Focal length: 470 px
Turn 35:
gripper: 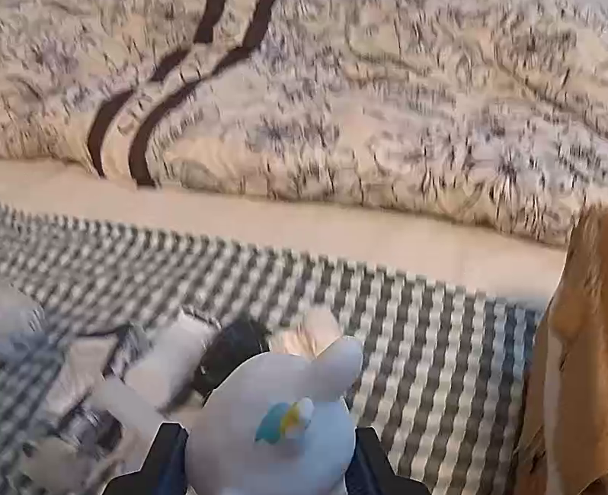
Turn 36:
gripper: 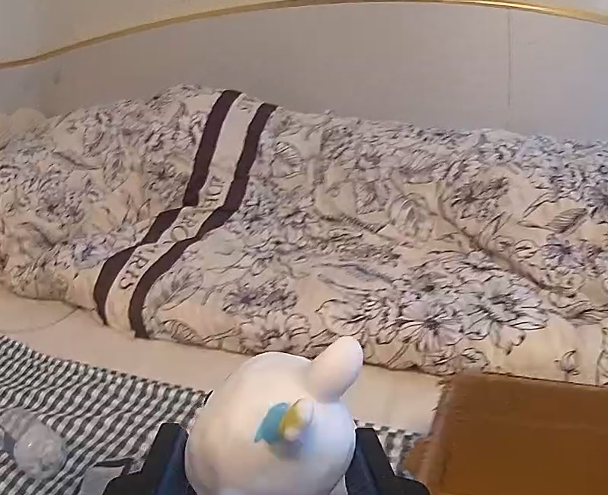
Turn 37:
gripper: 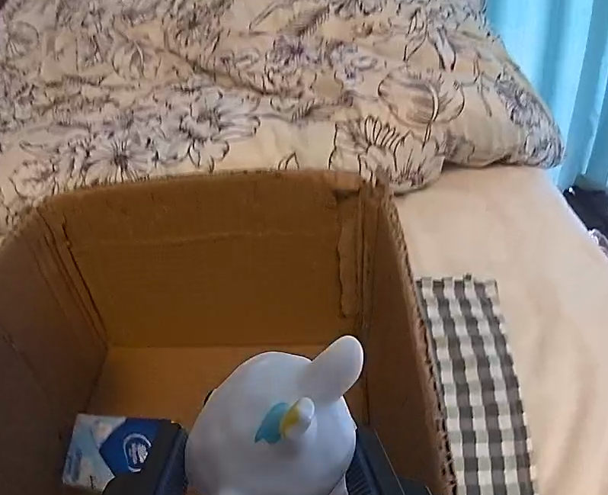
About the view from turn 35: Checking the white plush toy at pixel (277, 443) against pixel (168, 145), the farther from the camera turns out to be pixel (168, 145).
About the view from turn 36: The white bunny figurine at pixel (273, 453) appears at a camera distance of 0.086 metres.
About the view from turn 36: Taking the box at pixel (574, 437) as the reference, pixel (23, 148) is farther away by 0.679 metres.
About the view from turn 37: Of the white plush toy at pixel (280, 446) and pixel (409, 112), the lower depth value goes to the white plush toy at pixel (280, 446).
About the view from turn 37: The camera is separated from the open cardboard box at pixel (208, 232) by 0.289 metres.
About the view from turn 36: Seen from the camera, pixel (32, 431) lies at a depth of 0.450 metres.
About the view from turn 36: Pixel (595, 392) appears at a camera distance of 0.318 metres.
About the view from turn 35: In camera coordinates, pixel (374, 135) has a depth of 0.517 metres.
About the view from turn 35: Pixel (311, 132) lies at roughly 0.548 metres from the camera.
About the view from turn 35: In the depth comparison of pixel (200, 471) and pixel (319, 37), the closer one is pixel (200, 471).
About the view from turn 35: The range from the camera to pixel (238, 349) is 0.311 metres.
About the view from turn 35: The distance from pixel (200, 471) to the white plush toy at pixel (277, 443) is 0.020 metres.
